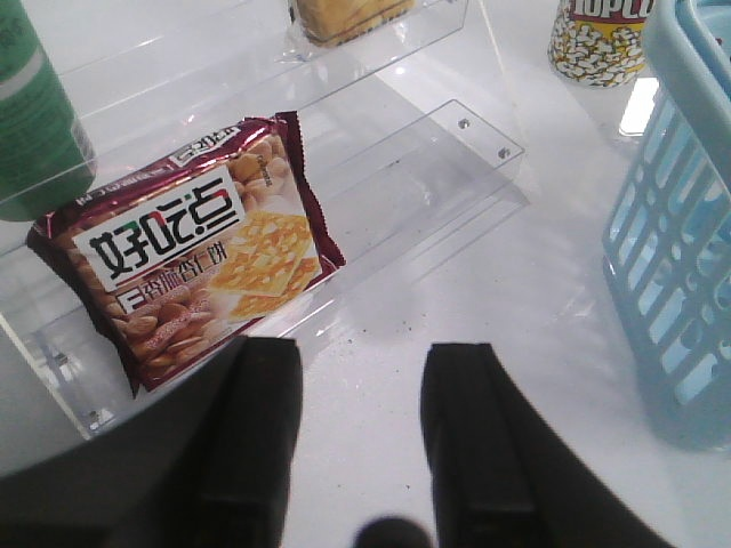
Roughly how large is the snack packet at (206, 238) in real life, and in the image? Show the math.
Actual span ≈ 13.4 cm
Edges: (87, 309), (306, 180)
Span in the image = √((306 − 87)² + (309 − 180)²) = 254 px
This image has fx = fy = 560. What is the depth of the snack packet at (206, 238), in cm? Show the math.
Depth = focal length × actual span / span in the image = 560 × 13.4 / 254 = 29.5 cm
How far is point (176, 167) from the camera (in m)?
0.283
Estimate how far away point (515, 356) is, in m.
0.359
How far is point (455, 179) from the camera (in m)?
0.452
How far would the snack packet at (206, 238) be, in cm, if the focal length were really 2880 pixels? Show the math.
Depth = focal length × actual span / span in the image = 2880 × 13.4 / 254 = 151.9 cm
